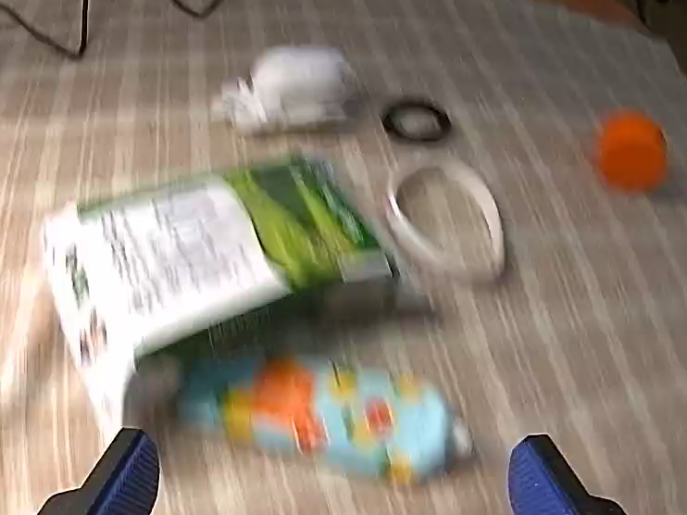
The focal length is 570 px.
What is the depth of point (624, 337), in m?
0.268
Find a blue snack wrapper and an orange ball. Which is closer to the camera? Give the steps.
Blue snack wrapper: pixel (327, 420), depth ~ 20.8 cm
Orange ball: pixel (632, 152), depth ~ 30.8 cm
Depths: 20.8 < 30.8
Closer to the camera: blue snack wrapper
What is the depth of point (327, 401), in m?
0.211
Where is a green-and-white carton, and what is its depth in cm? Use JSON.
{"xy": [216, 263], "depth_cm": 20.3}
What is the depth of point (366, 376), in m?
0.220
